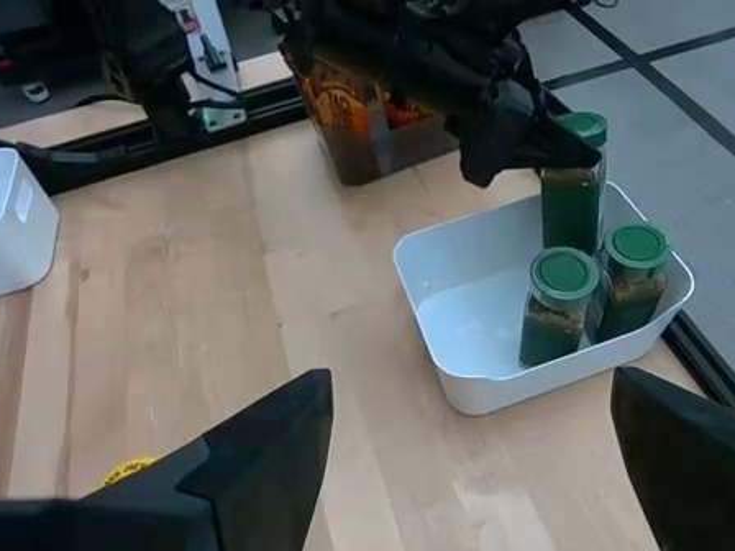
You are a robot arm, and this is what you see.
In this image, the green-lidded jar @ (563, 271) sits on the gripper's right.
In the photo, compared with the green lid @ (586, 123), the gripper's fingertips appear lower.
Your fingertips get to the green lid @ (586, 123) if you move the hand 4 inches right, 2 inches up and 12 inches forward.
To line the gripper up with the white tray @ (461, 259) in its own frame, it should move 1 inch right and 3 inches down.
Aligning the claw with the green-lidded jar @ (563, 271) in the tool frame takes 3 inches right and 2 inches down.
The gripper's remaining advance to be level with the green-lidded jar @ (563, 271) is 9 inches.
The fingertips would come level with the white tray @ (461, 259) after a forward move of 14 inches.
